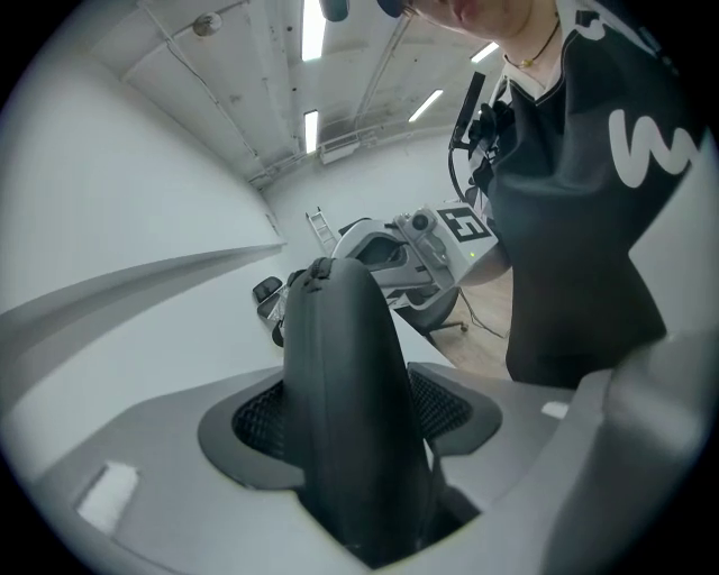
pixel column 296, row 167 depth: 13 ft
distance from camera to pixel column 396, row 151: 14 ft
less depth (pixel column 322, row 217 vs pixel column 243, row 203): pixel column 243, row 203
